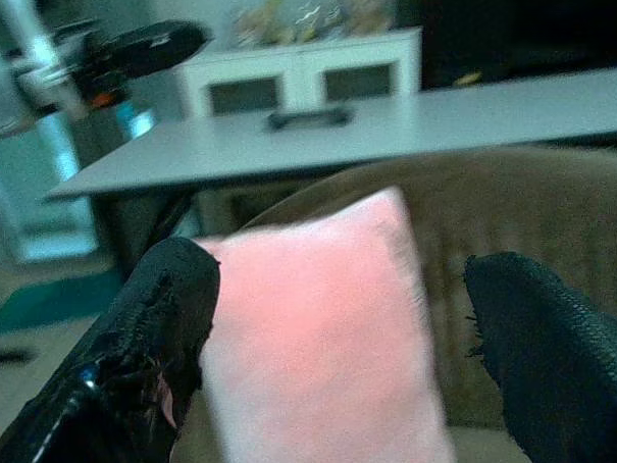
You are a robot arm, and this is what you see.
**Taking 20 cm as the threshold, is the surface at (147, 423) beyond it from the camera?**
Nope.

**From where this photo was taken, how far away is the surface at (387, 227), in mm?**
It's about 506 mm away.

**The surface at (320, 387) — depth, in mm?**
393 mm from the camera.

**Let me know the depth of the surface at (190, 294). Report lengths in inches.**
3.2 in, roughly.

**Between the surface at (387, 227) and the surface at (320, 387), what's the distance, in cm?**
That's roughly 20.6 cm.

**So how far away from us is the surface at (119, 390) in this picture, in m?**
Around 0.061 m.

